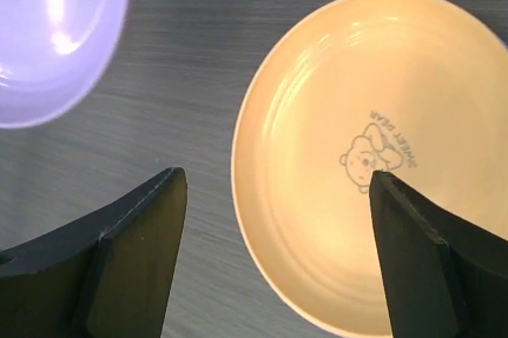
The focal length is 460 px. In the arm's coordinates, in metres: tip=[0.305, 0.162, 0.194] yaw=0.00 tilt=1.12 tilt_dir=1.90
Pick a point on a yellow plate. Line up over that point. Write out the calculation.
Yellow plate: pixel (391, 80)
Going straight down, the gripper lands at: (432, 182)
Offset right in the image: about -0.015 m
Offset up in the image: about 0.063 m
Image right, in the arm's axes = (cos(yaw), sin(yaw)) = (cos(0.00), sin(0.00)) = (1.000, 0.000)
Image up, in the arm's axes = (-sin(yaw), cos(yaw)) = (0.000, 1.000)
Move = offset right * image right + offset up * image up = -0.015 * (1.000, 0.000) + 0.063 * (0.000, 1.000) = (-0.015, 0.063) m
Target = tip + move = (0.305, 0.162) + (-0.015, 0.063) = (0.290, 0.225) m
Distance to move = sqrt((-0.015)^2 + 0.063^2) = 0.065 m
Lined up to begin with (within 0.02 m)? 0.065 >= 0.02, so no
